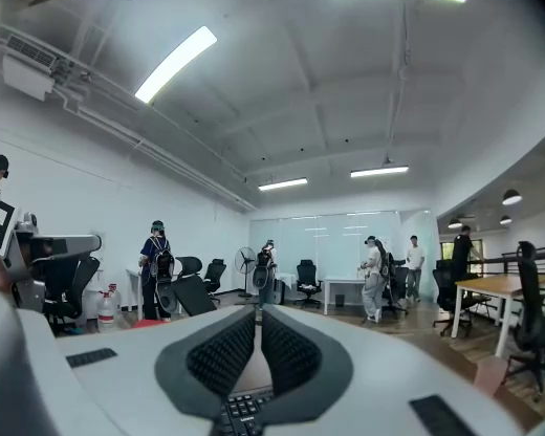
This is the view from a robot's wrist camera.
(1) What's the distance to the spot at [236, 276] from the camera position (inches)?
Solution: 181.6 in
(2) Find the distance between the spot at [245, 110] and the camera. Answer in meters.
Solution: 2.742 m
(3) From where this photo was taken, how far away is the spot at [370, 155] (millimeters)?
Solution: 3512 mm
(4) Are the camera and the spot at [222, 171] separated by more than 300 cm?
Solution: yes
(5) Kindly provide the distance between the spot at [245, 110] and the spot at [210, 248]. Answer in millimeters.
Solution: 3287 mm
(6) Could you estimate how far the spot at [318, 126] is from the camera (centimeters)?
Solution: 293.7 cm
